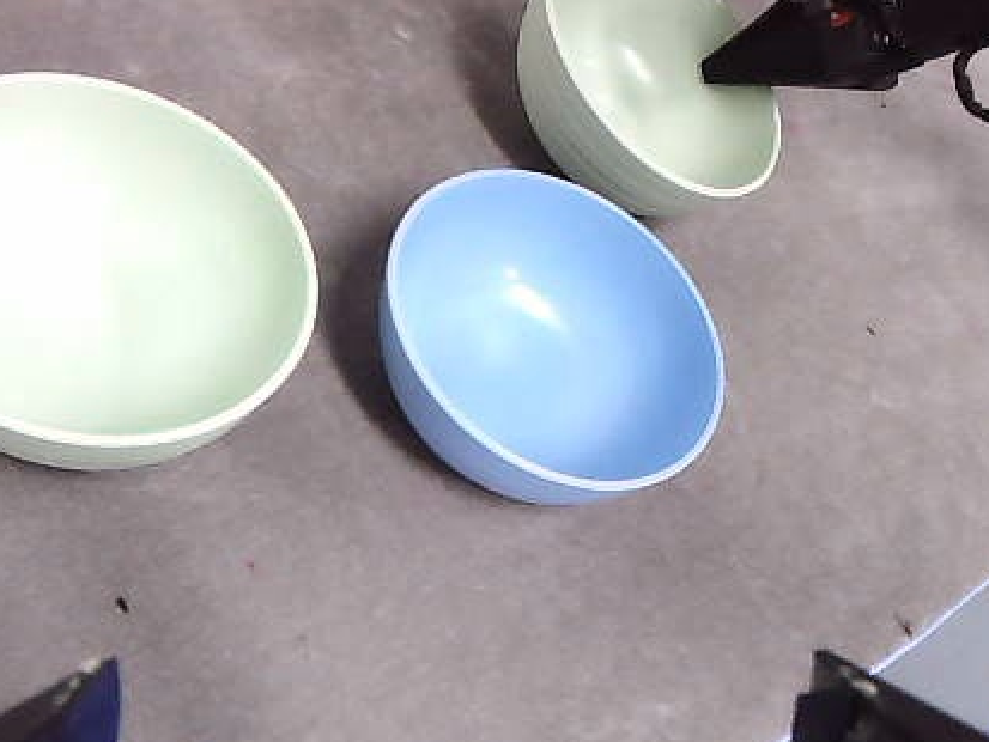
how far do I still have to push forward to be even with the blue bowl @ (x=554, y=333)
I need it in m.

The blue bowl @ (x=554, y=333) is 0.326 meters ahead.

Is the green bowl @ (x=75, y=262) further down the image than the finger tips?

No.

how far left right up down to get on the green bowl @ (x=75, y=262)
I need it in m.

Adjust 0.134 meters to the left and 0.008 meters up.

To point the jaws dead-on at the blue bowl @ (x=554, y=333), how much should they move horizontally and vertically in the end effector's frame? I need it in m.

Aligning the claw with the blue bowl @ (x=554, y=333) in the gripper frame takes 0.037 meters to the right and 0.031 meters down.

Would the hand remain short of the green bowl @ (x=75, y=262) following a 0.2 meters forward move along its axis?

Yes.

